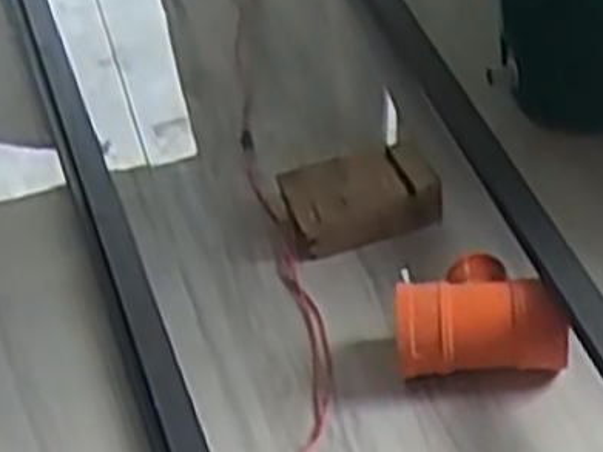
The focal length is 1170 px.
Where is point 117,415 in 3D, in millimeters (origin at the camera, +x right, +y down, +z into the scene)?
(-187, 196, 1234)

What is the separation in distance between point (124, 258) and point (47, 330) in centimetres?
11.1

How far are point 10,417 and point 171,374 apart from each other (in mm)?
171

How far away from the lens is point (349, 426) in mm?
1069

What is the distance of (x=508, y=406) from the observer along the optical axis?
1.059 meters

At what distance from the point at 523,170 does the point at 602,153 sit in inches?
3.68

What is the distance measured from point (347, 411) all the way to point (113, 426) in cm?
27.9

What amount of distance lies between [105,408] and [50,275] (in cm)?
16.4

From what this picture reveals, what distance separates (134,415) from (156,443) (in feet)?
0.131

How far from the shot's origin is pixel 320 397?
3.581ft

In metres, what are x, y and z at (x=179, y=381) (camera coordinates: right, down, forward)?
(-0.124, 0.160, 1.222)

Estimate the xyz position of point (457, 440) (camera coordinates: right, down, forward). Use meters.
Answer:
(0.140, 0.193, 1.040)

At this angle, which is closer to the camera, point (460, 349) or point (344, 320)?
point (460, 349)

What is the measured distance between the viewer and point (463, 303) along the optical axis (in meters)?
1.047

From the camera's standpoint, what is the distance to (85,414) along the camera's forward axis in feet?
4.059

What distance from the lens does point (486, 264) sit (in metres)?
1.127

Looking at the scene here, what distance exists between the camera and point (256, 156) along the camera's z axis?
1.395 metres

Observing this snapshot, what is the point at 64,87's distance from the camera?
1.611m

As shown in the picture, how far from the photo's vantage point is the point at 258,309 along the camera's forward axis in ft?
4.100
